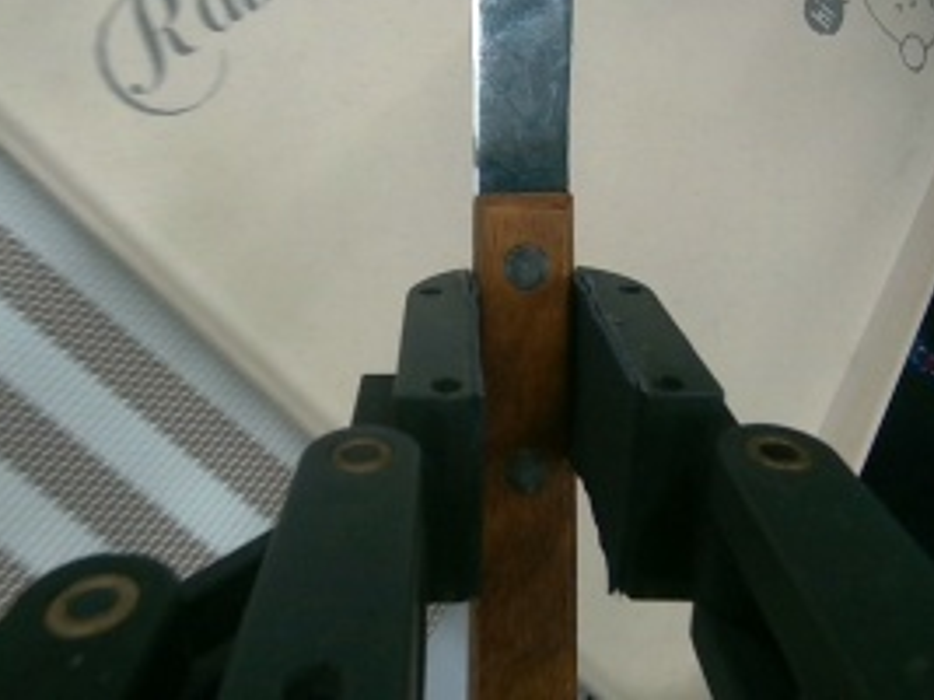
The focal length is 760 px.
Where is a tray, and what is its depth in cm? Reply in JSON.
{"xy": [187, 22], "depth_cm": 18.9}
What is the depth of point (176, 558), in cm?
15.4
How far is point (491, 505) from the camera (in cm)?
9.4
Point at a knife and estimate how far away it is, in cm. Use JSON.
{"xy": [526, 638], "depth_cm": 9.3}
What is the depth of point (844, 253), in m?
0.267
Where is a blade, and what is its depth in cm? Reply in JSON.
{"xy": [505, 85], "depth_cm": 9.4}
